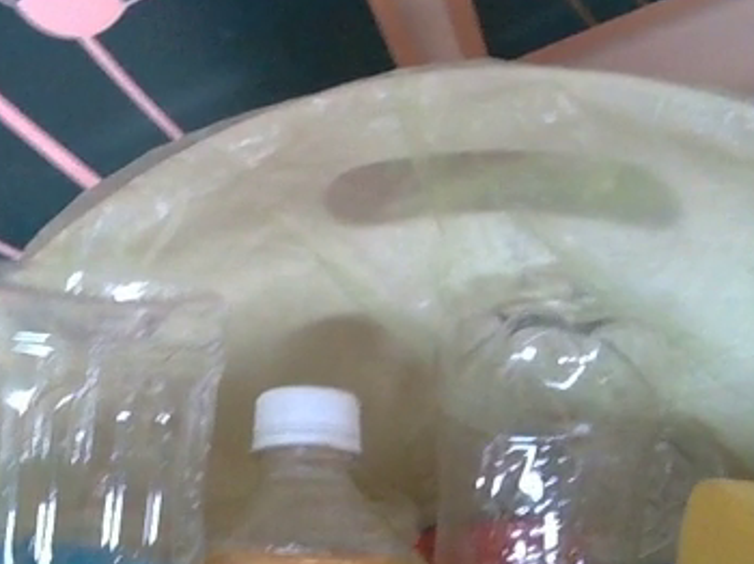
From this view, does the white cap at (306, 420) appear wider than 3.4 centimetres? Answer in JSON. Answer: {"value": false}
In the wrist camera's frame, what's the left/right, up/down and forward/back translation from the cream bin at (492, 192) to the white cap at (306, 420)? Report lengths in centimetres. Count left and down and forward as positive. Answer in JSON. Answer: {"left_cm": 5, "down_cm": 6, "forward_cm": 0}
